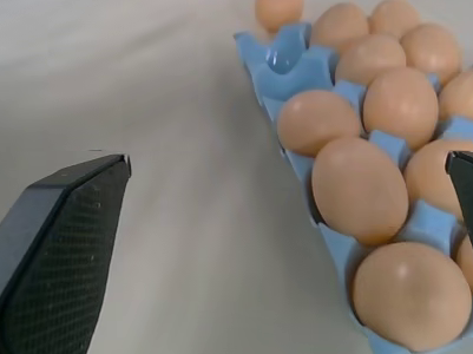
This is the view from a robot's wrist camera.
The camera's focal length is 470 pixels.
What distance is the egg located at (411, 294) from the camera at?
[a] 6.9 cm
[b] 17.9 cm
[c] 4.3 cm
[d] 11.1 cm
b
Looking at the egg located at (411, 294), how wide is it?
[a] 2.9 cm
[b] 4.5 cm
b
